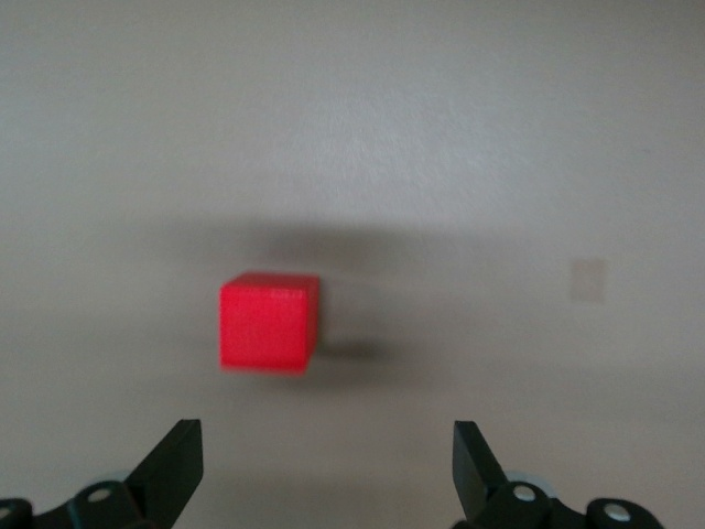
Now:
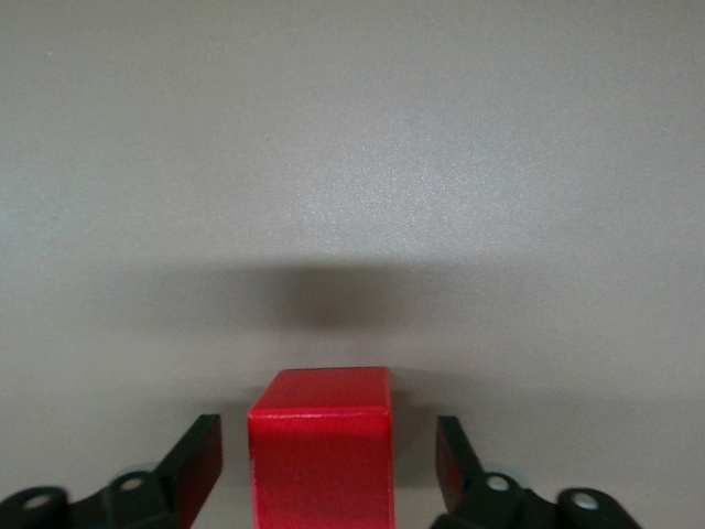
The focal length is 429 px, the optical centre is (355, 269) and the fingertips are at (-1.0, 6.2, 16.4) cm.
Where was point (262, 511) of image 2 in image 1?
[224, 351]
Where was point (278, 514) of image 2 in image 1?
[234, 351]
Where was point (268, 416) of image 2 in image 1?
[231, 290]
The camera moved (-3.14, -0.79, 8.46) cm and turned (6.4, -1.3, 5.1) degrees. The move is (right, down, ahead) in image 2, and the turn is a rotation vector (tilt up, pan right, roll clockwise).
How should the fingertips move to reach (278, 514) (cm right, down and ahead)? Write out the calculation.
Match in image 1: (234, 351)
Lens distortion: small
Without the rotation = (234, 351) rotated by (-6.4, 1.3, -5.1) degrees = (251, 412)
Disparity in y = 412 - 514 = -102 px
Pixels from centre = 412 - 269 = 143 px
Depth = (focal length * move down - pixels from centre * move ahead) / disparity = (429 * (-0.79) - 143 * 8.46) / (-102) = (-338.91 - 1209.78) / (-102) = -1548.69 / (-102) = 15.2 cm
Right of the camera = (x - centre x) * depth / focal length = (278 - 355) * 15.2 / 429 = -2.7 cm
Down from the camera = (y - centre y) * depth / focal length = (514 - 269) * 15.2 / 429 = 8.7 cm
From the fingertips = (right, down, depth) - fingertips = (-2.7, 8.7, 15.2) - (-1.0, 6.2, 16.4) = (-1.7, 2.5, -1.2) cm
Between the fingers? no
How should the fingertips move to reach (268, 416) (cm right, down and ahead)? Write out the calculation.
Match in image 1: (231, 290)
Lens distortion: small
Without the rotation = (231, 290) rotated by (-6.4, 1.3, -5.1) degrees = (244, 349)
Disparity in y = 349 - 416 = -67 px
Pixels from centre = 349 - 269 = 80 px
Depth = (focal length * move down - pixels from centre * move ahead) / disparity = (429 * (-0.79) - 80 * 8.46) / (-67) = (-338.91 - 676.8) / (-67) = -1015.71 / (-67) = 15.2 cm
Right of the camera = (x - centre x) * depth / focal length = (268 - 355) * 15.2 / 429 = -3.1 cm
Down from the camera = (y - centre y) * depth / focal length = (416 - 269) * 15.2 / 429 = 5.2 cm
From the fingertips = (right, down, depth) - fingertips = (-3.1, 5.2, 15.2) - (-1.0, 6.2, 16.4) = (-2.1, -1.0, -1.2) cm
Between the fingers? maybe
